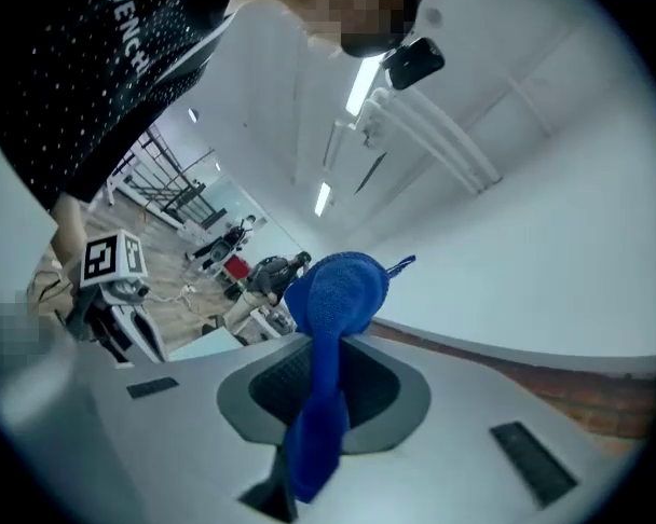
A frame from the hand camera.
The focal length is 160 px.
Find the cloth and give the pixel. (x=330, y=308)
